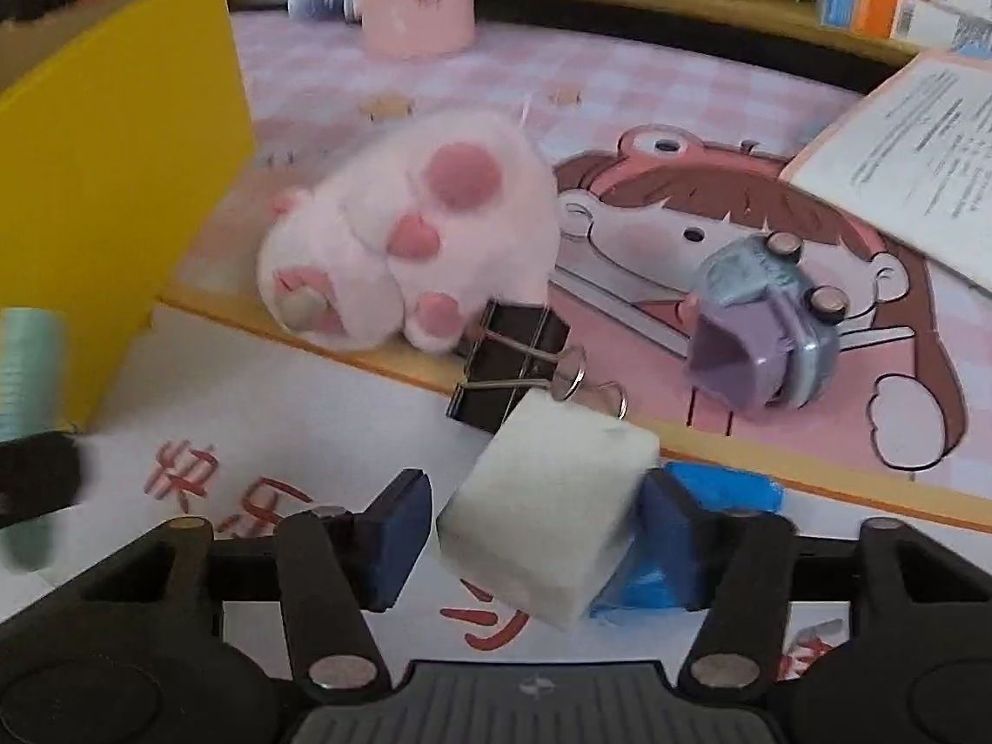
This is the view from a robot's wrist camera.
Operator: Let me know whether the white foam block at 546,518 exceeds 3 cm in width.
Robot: yes
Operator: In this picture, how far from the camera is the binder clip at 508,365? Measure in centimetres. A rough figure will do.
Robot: 19 cm
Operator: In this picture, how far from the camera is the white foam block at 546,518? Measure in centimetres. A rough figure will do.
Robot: 14 cm
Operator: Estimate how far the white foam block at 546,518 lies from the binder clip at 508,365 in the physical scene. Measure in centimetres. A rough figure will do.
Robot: 6 cm
